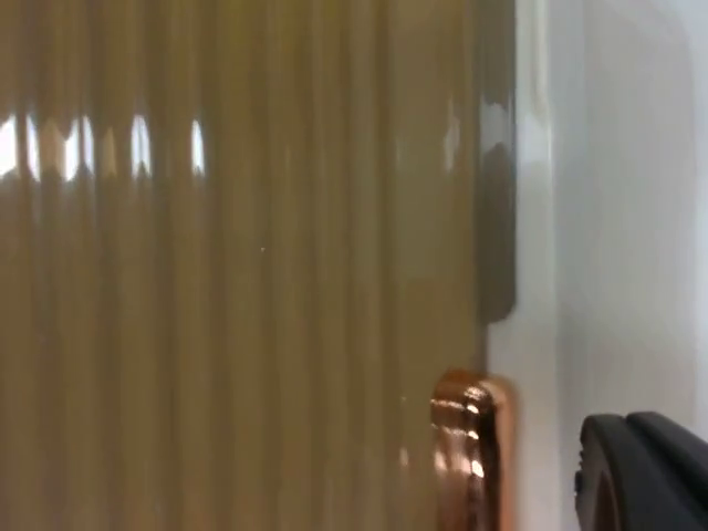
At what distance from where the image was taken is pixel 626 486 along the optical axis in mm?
92

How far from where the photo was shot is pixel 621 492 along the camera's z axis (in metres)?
0.092

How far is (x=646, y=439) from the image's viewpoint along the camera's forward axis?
0.105 meters

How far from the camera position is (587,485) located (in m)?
0.115
